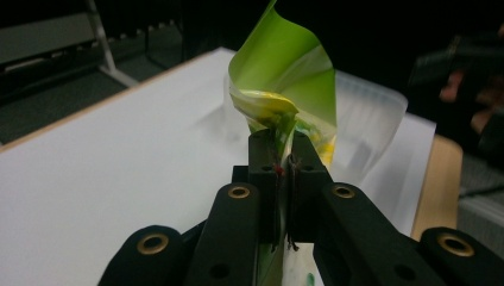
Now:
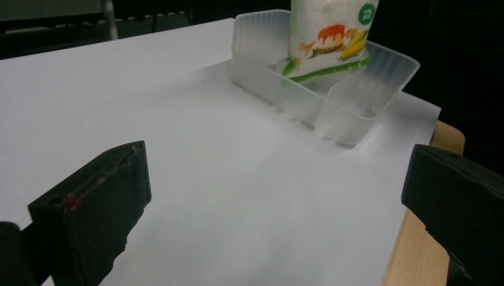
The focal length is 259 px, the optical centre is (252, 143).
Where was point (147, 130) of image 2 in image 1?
[156, 205]
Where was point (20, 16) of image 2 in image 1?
[18, 55]
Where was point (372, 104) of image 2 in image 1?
[367, 137]
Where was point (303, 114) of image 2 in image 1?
hidden
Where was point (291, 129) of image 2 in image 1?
hidden
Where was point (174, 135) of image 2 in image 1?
[181, 207]
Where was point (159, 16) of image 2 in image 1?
[151, 30]
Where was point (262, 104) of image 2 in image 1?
hidden
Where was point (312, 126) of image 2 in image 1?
hidden
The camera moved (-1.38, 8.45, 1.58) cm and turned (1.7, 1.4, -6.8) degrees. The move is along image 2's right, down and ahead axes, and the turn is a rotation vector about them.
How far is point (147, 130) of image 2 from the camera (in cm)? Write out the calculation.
Match in image 1: (156, 205)
Lens distortion: small
Without the rotation = (156, 205) rotated by (-1.7, -1.4, 6.8) degrees = (141, 201)
Disparity in y = 201 - 130 = 71 px
Pixels from centre = 201 - 143 = 58 px
Depth = (focal length * move down - pixels from centre * move ahead) / disparity = (259 * 8.45 - 58 * 1.58) / 71 = (2188.55 - 91.64) / 71 = 2096.91 / 71 = 29.5 cm
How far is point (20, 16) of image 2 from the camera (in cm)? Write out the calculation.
Match in image 1: (18, 55)
Lens distortion: small
Without the rotation = (18, 55) rotated by (-1.7, -1.4, 6.8) degrees = (21, 34)
Disparity in y = 34 - 16 = 18 px
Pixels from centre = 34 - 143 = -109 px
Depth = (focal length * move down - pixels from centre * move ahead) / disparity = (259 * 8.45 - (-109) * 1.58) / 18 = (2188.55 - (-172.22)) / 18 = 2360.77 / 18 = 131.2 cm
